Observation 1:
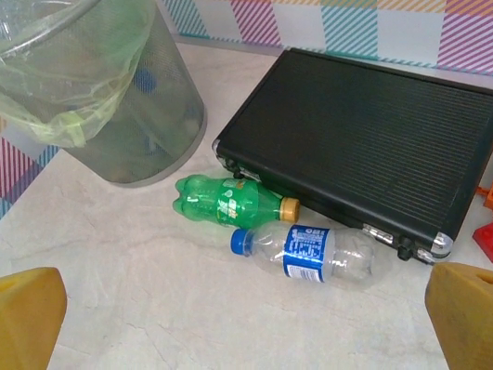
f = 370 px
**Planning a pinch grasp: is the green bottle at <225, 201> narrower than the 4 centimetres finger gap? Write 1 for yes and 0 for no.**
0

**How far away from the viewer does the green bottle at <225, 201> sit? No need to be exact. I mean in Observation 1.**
44 centimetres

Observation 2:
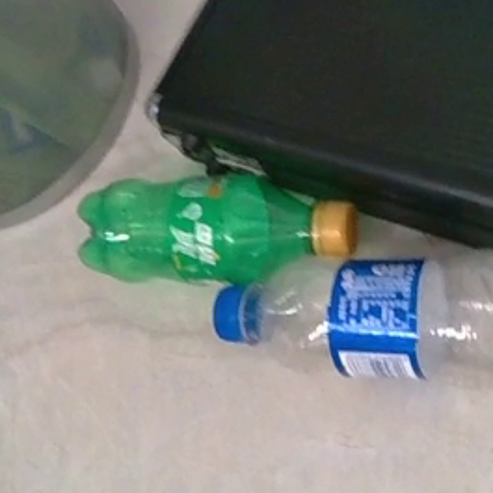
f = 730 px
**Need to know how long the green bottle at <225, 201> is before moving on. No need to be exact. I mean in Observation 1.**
15 centimetres

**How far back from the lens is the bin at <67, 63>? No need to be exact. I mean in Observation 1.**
36 centimetres

